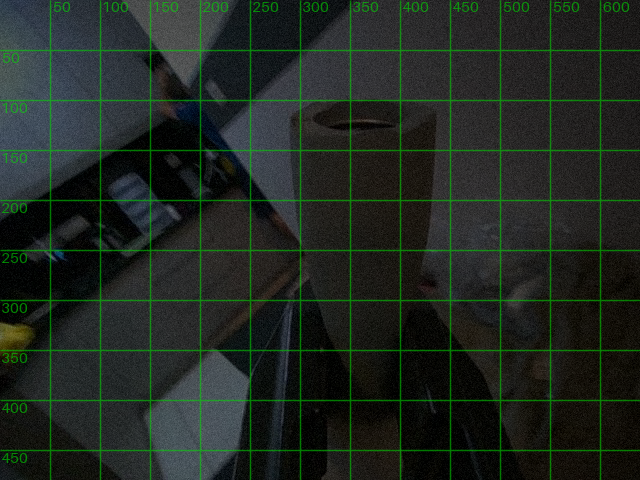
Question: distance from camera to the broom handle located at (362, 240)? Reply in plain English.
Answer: The distance from the camera to the broom handle located at (362, 240) is 2.6 inches.

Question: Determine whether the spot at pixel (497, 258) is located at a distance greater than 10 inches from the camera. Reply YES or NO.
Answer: YES

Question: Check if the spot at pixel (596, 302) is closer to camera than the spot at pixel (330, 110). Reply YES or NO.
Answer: NO

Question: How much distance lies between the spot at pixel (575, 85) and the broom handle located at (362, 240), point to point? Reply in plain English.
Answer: The 3D distance between the spot at pixel (575, 85) and the broom handle located at (362, 240) comes to 29.9 inches.

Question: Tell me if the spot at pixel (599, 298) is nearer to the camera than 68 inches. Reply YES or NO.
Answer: YES

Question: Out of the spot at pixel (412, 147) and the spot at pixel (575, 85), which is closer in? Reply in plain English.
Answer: When the spot at pixel (412, 147) and the spot at pixel (575, 85) are compared by distance to the camera, the closer is the spot at pixel (412, 147).

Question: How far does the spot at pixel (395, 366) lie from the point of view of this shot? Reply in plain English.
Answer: From the viewpoint of this photo, the spot at pixel (395, 366) is 3.2 inches away.

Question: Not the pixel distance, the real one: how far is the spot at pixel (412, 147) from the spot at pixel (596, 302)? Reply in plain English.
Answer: The straight-line distance between the spot at pixel (412, 147) and the spot at pixel (596, 302) is 30.8 inches.

